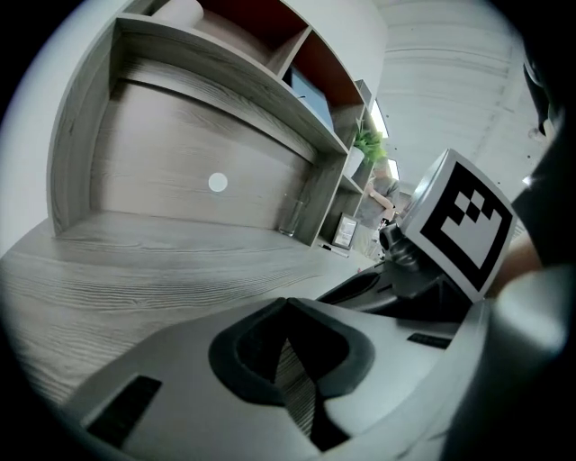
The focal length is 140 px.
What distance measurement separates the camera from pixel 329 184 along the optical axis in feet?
1.384

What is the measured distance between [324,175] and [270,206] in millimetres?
214

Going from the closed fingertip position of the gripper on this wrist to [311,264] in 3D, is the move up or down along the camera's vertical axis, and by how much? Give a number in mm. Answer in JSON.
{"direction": "down", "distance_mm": 40}

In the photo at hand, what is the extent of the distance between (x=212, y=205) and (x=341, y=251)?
19.75 inches

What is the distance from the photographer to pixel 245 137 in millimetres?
304

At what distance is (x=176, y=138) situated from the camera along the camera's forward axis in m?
0.212

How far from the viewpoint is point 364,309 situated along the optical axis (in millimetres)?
72

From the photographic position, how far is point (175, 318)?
3.79 inches

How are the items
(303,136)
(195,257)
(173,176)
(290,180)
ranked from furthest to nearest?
(290,180) → (303,136) → (173,176) → (195,257)

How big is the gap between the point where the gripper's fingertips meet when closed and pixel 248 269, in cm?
13.5

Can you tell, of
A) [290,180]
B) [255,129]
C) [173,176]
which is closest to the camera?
[173,176]

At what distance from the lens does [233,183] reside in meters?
0.341

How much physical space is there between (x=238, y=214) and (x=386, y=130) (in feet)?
8.636

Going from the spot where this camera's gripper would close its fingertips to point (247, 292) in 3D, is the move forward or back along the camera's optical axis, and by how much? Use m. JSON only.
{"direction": "forward", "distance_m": 0.064}

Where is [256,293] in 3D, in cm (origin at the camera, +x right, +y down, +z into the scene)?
(-4.3, 9.4, 17.7)

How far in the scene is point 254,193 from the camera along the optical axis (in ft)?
1.289

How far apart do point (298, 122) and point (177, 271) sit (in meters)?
0.406

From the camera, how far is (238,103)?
0.240 m

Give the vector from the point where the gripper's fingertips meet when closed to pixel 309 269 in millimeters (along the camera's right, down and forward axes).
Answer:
(44, 44, 189)

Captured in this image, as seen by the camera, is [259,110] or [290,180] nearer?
[259,110]

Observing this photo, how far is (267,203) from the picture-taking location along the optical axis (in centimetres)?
43.8

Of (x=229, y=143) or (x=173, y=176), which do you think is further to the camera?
(x=229, y=143)

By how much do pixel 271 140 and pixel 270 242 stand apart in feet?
0.957

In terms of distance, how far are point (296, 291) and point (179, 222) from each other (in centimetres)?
29.2

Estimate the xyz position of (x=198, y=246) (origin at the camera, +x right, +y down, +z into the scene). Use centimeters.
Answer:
(-16.1, 3.5, 22.2)

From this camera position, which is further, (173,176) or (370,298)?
(173,176)

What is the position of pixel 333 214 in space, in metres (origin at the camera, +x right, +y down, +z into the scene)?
(0.240, -0.064, 0.671)
